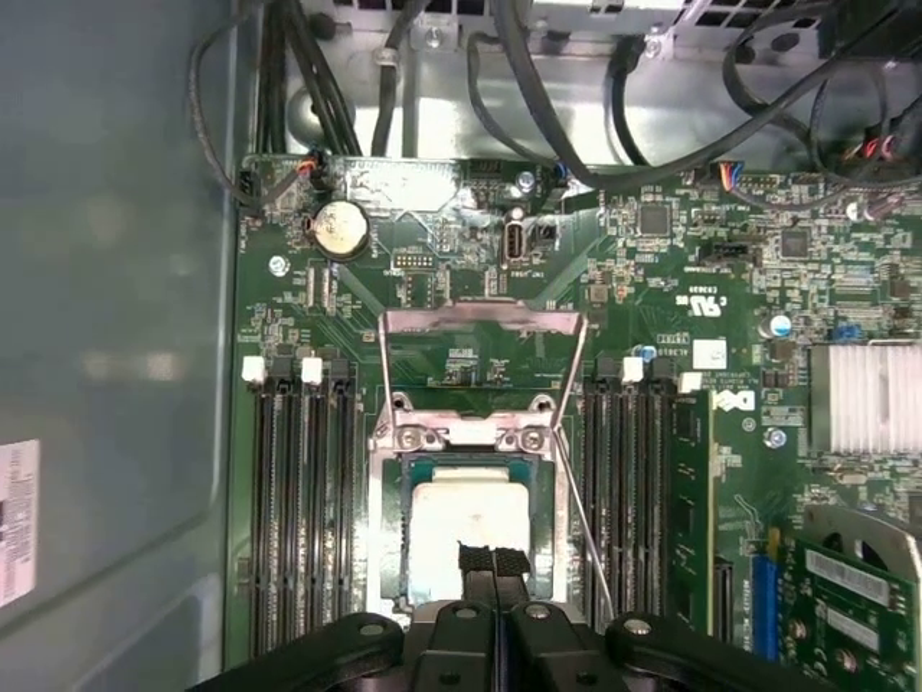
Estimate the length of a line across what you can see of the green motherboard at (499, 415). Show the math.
Physical size: about 22.6 cm
Edge pixels: (233, 410), (810, 422)
Apparent size = sqrt((810 - 233)^2 + (422 - 410)^2) = 577 px
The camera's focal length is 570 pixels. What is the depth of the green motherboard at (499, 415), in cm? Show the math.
Depth = focal length * physical size / apparent size = 570 * 22.6 / 577 = 22.3 cm
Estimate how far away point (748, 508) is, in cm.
22.3
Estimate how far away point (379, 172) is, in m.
0.223
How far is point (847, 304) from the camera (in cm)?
22.9
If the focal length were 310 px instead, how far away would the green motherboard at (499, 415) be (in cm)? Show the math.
Depth = focal length * physical size / apparent size = 310 * 22.6 / 577 = 12.1 cm
